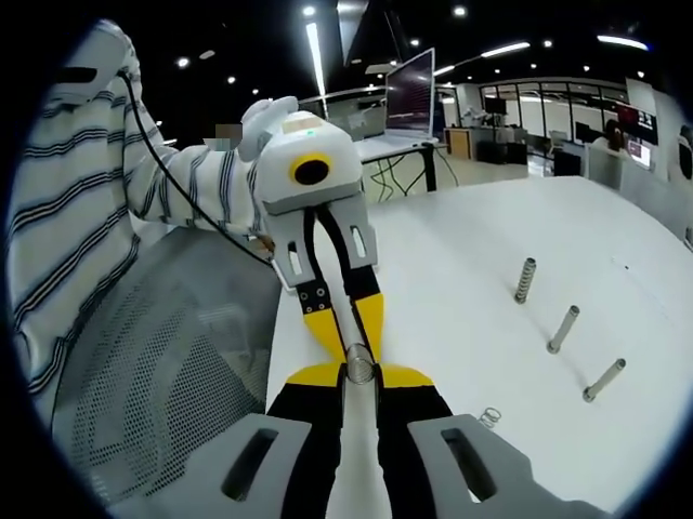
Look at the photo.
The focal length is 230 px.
closer: point (358, 67) or point (453, 300) = point (453, 300)
point (368, 154) behind point (280, 335) (depth) = 21.9 centimetres
point (501, 146) distance to camera = 355.1 centimetres
range to point (220, 284) = 27.1 centimetres
